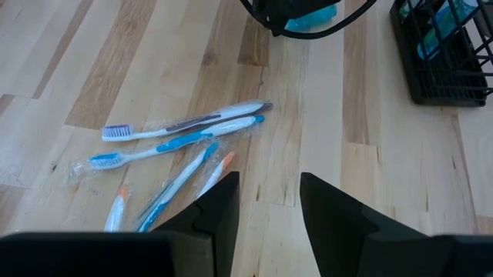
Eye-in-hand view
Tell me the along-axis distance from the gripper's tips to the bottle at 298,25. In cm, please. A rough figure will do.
~26 cm

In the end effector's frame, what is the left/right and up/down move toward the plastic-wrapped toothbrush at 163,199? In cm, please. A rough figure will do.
left: 9 cm, then down: 8 cm

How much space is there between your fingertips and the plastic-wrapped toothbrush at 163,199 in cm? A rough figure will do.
~16 cm

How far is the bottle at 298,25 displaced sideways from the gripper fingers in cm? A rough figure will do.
right: 6 cm

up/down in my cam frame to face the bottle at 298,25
up

